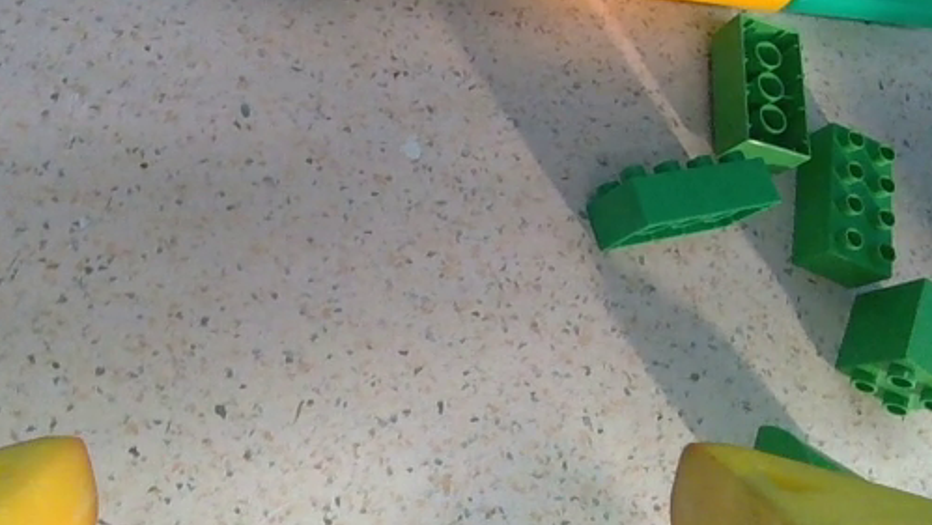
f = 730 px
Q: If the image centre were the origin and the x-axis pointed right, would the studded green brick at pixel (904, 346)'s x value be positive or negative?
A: positive
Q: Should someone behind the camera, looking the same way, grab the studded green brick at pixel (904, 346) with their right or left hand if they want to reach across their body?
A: left
